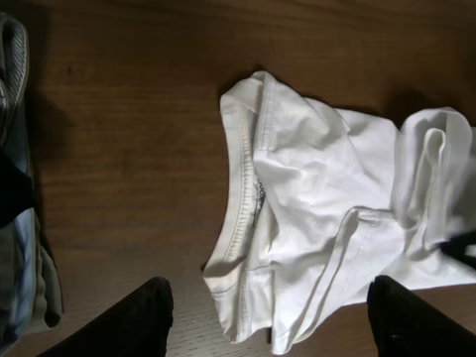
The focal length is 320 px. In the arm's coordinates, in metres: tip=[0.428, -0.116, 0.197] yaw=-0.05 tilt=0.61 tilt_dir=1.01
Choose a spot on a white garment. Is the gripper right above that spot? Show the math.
White garment: at (306, 244)
Going straight down, the gripper lands at: (194, 230)
Offset right in the image ~ 0.103 m
Offset up in the image ~ -0.013 m
Image right, in the arm's axes = (cos(yaw), sin(yaw)) = (cos(-0.05), sin(-0.05)) = (0.999, -0.050)
Image up, in the arm's axes = (-sin(yaw), cos(yaw)) = (0.050, 0.999)
Move = offset right * image right + offset up * image up = 0.103 * (0.999, -0.050) + (-0.013) * (0.050, 0.999) = (0.102, -0.018) m
Goal = tip + move = (0.428, -0.116) + (0.102, -0.018) = (0.530, -0.134) m
Length of the move = sqrt(0.102**2 + (-0.018)**2) = 0.104 m
Lined up (within 0.02 m)? 0.104 >= 0.02, so no
